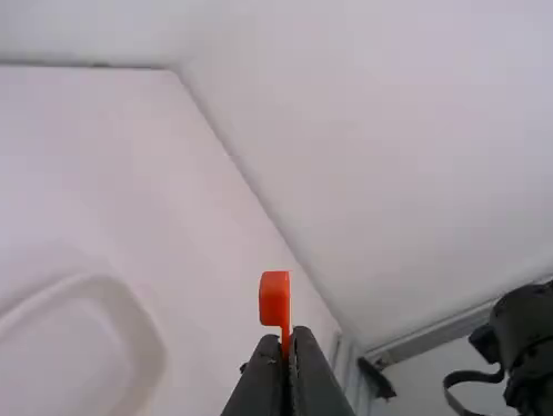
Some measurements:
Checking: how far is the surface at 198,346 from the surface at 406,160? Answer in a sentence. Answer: Between the surface at 198,346 and the surface at 406,160, the distance is 54.6 centimetres.
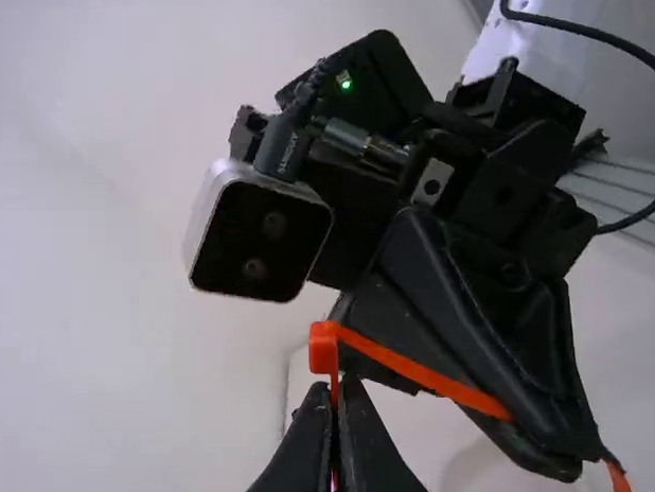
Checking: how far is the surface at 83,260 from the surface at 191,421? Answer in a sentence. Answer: Between the surface at 83,260 and the surface at 191,421, the distance is 31.5 centimetres.
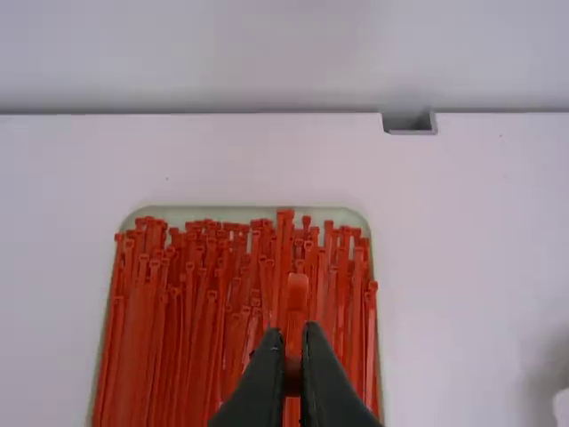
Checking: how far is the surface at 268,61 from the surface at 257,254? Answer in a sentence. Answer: Between the surface at 268,61 and the surface at 257,254, the distance is 20.7 centimetres.
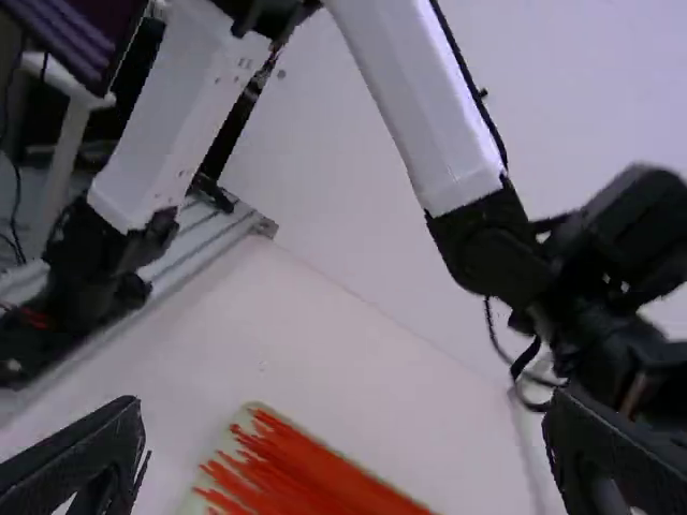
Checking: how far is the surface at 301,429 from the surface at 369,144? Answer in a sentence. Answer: Between the surface at 301,429 and the surface at 369,144, the distance is 50.6 centimetres.
